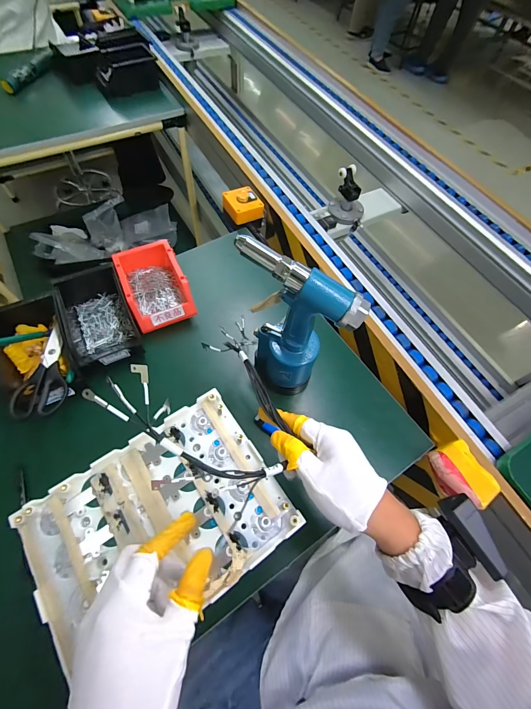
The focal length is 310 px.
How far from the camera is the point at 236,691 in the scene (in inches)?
14.47

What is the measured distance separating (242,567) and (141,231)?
1.547 metres

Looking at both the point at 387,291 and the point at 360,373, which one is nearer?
the point at 360,373

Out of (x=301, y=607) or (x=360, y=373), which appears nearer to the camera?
(x=301, y=607)

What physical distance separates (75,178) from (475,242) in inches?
81.09

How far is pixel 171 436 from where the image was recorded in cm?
35.0

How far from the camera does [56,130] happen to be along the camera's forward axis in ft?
3.709

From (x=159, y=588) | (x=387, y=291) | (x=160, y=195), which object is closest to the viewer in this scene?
(x=159, y=588)

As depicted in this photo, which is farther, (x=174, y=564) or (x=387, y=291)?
(x=387, y=291)

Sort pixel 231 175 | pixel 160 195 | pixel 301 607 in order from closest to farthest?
pixel 301 607
pixel 231 175
pixel 160 195

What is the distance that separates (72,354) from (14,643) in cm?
42.3

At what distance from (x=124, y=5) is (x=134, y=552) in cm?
206.9

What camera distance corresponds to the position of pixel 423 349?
3.677ft

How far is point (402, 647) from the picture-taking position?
374mm

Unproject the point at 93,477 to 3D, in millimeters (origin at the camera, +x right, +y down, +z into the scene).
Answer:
(-182, 131, 327)

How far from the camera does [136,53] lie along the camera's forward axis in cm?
102.1

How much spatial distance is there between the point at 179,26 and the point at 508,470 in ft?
6.890

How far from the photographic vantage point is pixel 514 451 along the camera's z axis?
495 mm

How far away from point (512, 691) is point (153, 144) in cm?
201.0

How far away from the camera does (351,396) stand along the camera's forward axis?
595mm

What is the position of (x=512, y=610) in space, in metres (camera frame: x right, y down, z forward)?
(0.214, 0.222, 0.268)

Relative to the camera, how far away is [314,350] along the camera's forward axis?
463 millimetres

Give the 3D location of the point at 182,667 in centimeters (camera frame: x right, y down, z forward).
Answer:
(-5.6, 21.2, 21.0)
